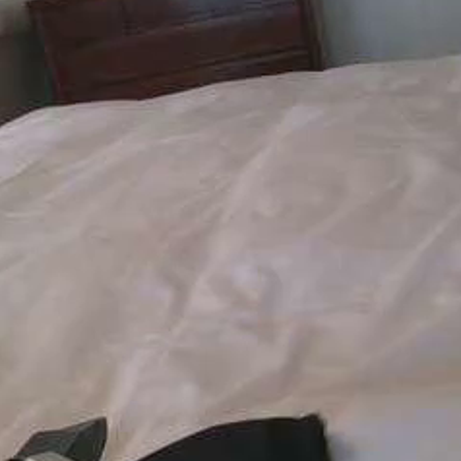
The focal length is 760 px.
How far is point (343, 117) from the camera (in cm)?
101.7
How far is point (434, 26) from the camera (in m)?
3.363
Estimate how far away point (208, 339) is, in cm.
56.3
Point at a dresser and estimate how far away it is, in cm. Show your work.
Position in the image: (225, 16)
Endpoints: (44, 48), (313, 2)
Span in pixels = sqrt((313 - 44)^2 + (48 - 2)^2) = 273 px
Real span ≈ 113.5 cm
Distance from the camera = focal length * real span / span in pixels = 760 * 113.5 / 273 = 316.0 cm
